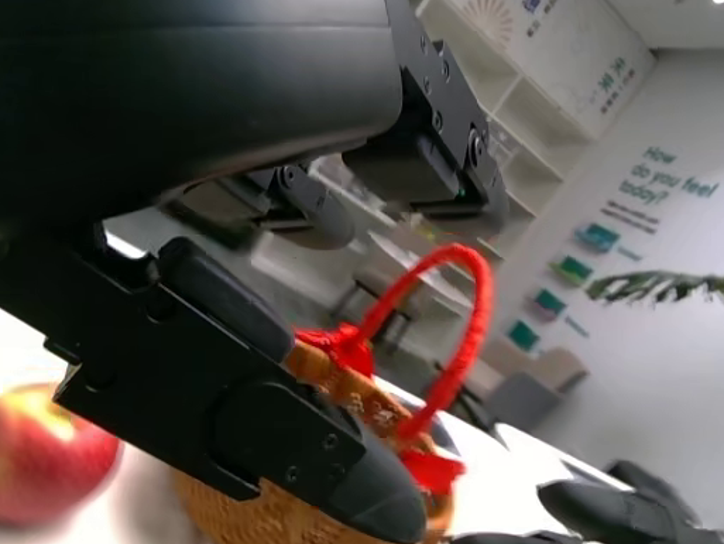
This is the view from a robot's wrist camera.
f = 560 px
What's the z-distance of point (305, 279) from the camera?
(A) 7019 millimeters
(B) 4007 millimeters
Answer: B
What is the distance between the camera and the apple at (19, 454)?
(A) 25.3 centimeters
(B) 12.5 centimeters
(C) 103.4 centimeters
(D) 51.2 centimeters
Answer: A
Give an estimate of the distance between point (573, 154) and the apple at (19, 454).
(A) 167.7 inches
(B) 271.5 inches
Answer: A
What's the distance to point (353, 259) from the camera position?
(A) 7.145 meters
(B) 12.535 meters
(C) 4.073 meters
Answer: C
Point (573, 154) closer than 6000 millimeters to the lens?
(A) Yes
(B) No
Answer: A
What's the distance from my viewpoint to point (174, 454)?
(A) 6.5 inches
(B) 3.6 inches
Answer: B
